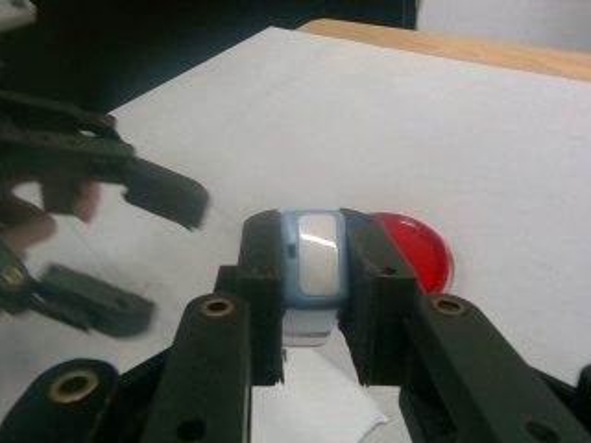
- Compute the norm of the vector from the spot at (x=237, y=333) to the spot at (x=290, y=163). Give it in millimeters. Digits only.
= 284
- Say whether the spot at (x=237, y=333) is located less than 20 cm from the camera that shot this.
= Yes.
